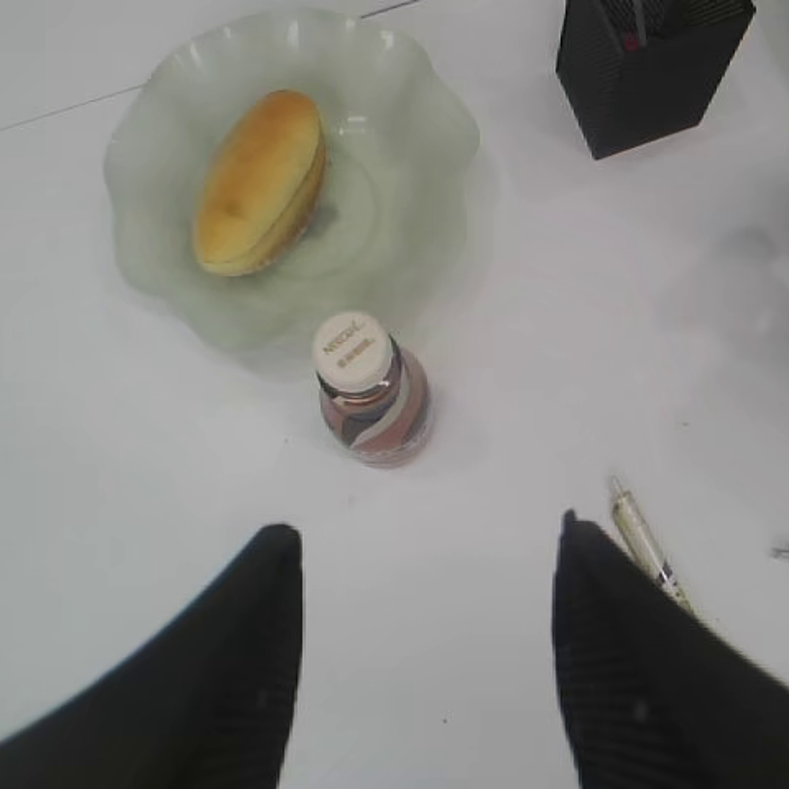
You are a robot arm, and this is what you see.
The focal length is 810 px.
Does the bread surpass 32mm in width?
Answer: yes
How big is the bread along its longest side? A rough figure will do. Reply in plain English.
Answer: A ruler laid along the bread would read about 115mm.
